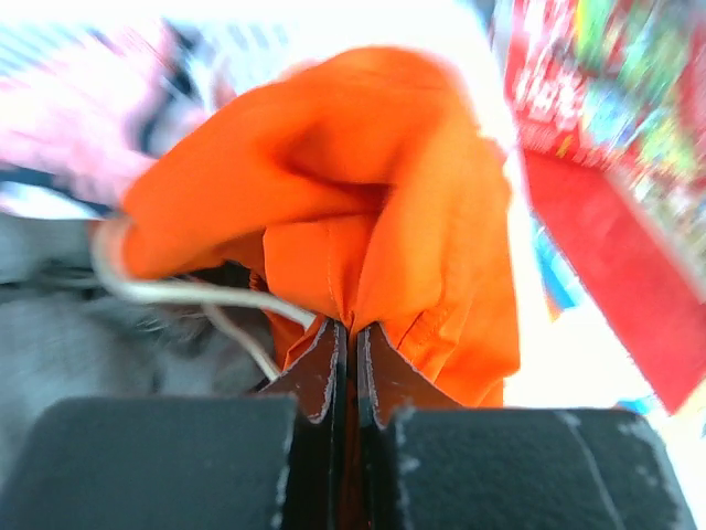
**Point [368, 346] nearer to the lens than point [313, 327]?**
Yes

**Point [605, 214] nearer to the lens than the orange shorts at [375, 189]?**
No

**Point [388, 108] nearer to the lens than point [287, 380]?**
No

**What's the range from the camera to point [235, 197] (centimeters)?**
13.4 cm

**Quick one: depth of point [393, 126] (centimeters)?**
12.6 cm

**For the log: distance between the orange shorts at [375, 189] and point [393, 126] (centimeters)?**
2.0 cm

